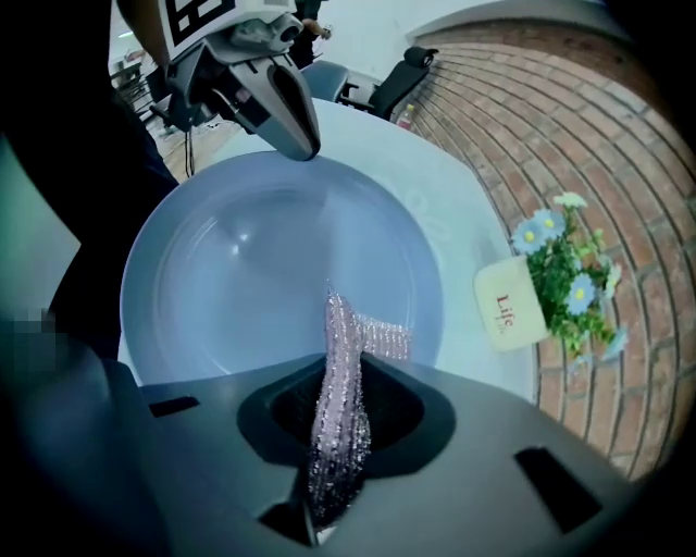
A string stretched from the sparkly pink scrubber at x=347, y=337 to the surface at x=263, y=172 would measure 6 in.
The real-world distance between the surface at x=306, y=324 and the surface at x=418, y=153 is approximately 16 in.
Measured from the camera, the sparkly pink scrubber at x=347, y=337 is 4 in away.
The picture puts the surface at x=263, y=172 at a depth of 5 in.
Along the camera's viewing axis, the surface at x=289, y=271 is 5 in out.
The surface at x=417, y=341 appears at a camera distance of 5 in.
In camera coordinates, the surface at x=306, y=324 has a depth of 5 in.
